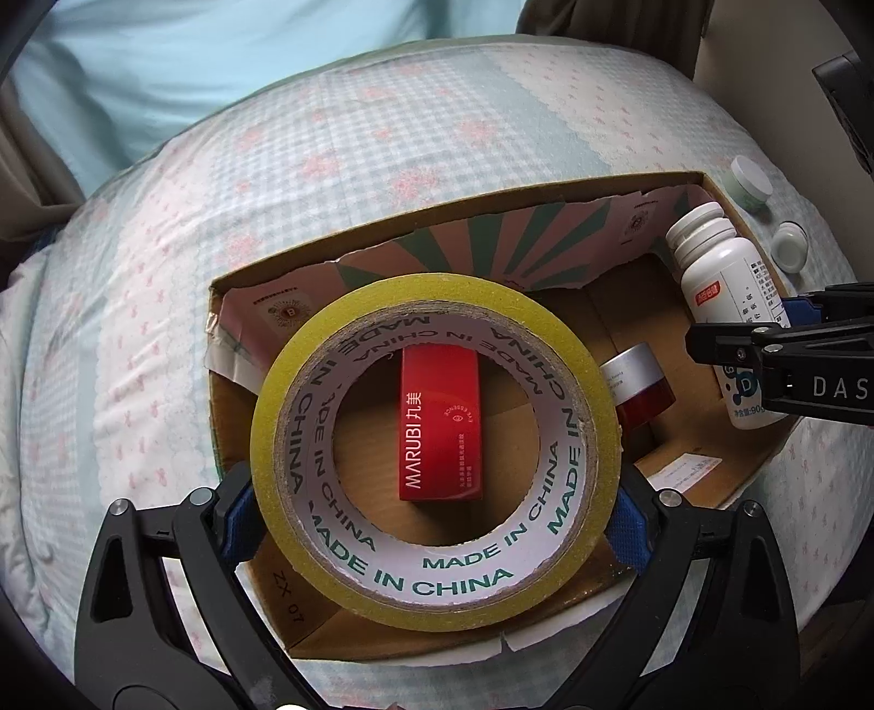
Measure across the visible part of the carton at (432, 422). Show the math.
Actual span: about 4.1 cm
Opposite edges: (399, 422), (480, 422)
Span in the image = 480 - 399 = 81 px
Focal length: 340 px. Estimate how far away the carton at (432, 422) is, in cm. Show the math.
Depth = focal length * actual span / span in the image = 340 * 4.1 / 81 = 17.2 cm
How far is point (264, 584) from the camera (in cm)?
8.9
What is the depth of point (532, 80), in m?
0.358
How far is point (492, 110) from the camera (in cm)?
32.5
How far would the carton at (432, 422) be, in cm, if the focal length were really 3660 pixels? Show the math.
Depth = focal length * actual span / span in the image = 3660 * 4.1 / 81 = 185.3 cm
